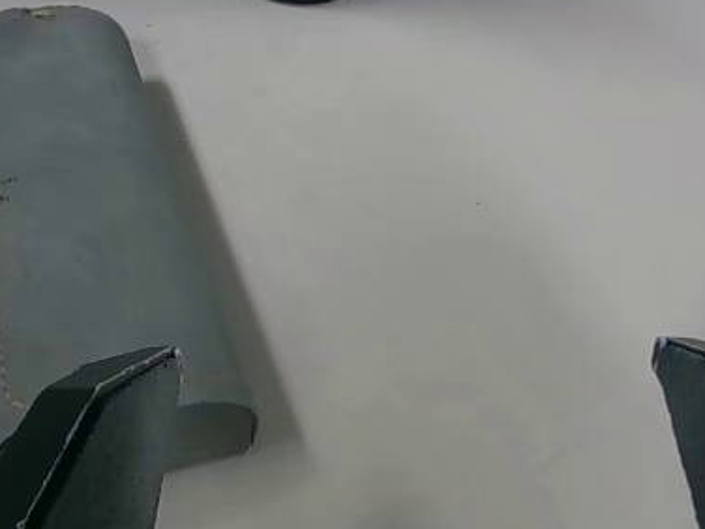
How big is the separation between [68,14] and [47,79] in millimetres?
33

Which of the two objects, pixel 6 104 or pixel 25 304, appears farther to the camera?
pixel 6 104

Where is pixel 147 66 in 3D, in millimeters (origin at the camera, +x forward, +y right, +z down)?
(257, -71, -68)

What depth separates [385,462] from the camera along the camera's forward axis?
175 millimetres

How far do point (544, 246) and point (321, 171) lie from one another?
0.074m

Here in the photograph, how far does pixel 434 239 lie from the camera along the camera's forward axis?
22.6 cm

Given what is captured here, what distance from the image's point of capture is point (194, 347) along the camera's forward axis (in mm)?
154

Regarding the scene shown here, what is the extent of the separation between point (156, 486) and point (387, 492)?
85 millimetres

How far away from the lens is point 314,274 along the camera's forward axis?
206 mm

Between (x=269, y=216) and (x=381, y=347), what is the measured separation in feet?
0.176

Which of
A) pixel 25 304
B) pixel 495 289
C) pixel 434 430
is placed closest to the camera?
pixel 25 304

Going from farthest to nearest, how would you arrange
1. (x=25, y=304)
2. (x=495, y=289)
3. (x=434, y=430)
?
1. (x=495, y=289)
2. (x=434, y=430)
3. (x=25, y=304)

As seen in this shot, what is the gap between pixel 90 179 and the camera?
0.181m

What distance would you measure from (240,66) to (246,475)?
156mm

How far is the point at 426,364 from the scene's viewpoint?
0.195 metres

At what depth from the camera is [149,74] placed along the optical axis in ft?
0.833

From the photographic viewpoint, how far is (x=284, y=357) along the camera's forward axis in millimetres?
188

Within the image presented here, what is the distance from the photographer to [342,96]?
265 mm

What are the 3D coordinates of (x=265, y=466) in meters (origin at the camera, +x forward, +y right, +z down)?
(0.169, -0.020, 0.047)

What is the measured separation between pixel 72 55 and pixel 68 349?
0.101 metres

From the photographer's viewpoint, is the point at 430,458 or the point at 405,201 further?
the point at 405,201

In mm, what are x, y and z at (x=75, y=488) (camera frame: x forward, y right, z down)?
(68, -26, 21)

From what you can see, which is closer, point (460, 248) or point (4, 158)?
point (4, 158)
